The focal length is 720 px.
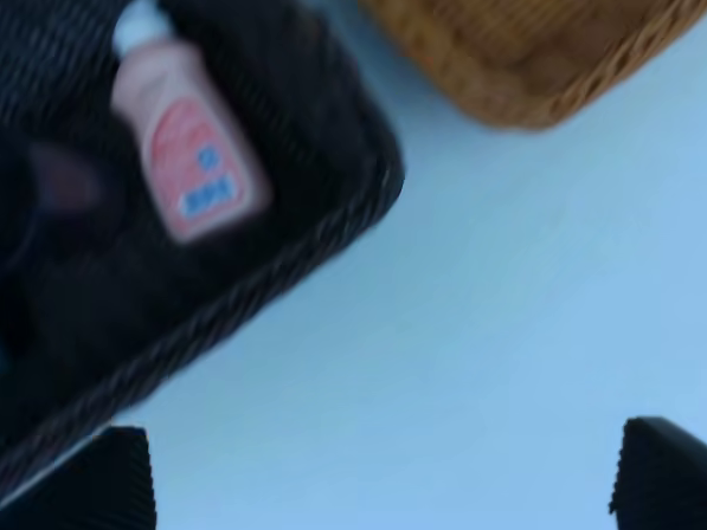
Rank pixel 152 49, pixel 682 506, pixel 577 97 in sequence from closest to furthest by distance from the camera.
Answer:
pixel 682 506 < pixel 577 97 < pixel 152 49

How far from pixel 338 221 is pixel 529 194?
4.73 inches

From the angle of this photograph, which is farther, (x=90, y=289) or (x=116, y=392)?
(x=90, y=289)

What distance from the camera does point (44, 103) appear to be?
359 mm

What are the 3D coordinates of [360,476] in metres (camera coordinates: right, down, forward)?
(0.004, 0.107, 0.366)

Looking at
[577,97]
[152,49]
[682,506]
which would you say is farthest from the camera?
[152,49]

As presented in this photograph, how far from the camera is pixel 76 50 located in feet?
1.144

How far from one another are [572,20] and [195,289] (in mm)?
223

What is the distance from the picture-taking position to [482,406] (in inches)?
14.10

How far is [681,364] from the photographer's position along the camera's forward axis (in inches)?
13.67

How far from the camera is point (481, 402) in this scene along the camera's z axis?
0.358m

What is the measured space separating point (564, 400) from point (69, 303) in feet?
0.836

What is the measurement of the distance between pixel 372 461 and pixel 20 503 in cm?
28.5

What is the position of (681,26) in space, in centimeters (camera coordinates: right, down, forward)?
(13.0, -9.4, 28.5)

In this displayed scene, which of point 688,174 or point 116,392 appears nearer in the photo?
point 116,392

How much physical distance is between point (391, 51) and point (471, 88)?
8.4 cm

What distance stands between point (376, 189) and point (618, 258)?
143 millimetres

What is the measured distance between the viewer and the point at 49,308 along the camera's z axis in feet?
1.230

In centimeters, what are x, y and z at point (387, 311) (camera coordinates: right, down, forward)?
(1.7, 2.4, 36.1)

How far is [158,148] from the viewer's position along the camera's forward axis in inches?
13.25

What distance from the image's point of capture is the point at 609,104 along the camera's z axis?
34.8 centimetres

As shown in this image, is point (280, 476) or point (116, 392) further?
point (280, 476)

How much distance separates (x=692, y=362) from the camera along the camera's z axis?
1.138 ft
